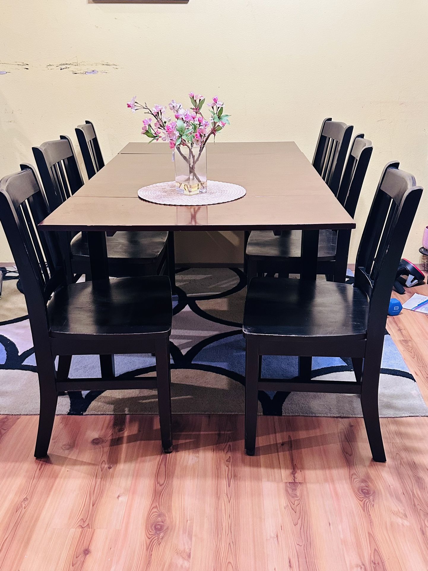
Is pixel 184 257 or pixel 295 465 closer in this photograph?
pixel 295 465

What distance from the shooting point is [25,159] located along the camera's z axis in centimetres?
307

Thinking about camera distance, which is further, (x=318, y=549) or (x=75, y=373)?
(x=75, y=373)

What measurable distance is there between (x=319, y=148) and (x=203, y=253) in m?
0.96

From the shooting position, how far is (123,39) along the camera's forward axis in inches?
111

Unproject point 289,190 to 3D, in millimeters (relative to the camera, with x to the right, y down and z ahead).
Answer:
(266, -334, 1796)

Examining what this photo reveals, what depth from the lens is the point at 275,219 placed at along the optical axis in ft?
4.81

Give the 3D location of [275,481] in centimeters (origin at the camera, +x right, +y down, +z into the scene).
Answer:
(18, 58, 152)

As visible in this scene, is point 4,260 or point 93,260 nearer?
point 93,260

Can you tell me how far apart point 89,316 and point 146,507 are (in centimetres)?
57

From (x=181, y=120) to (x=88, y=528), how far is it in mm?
1223

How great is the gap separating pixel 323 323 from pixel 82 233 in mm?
1265

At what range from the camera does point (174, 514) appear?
140 centimetres

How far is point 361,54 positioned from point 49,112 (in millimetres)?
1792

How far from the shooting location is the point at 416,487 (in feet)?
4.87

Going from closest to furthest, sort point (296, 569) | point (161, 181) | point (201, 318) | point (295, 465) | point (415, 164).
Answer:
point (296, 569) < point (295, 465) < point (161, 181) < point (201, 318) < point (415, 164)

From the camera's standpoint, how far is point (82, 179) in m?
2.35

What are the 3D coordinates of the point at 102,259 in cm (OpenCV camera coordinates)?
(-40, -9, 185)

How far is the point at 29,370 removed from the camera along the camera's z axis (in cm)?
209

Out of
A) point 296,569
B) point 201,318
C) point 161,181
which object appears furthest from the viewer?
point 201,318

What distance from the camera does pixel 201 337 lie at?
7.68 feet

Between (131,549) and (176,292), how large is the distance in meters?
1.65

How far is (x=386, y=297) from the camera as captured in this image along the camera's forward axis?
1.42m
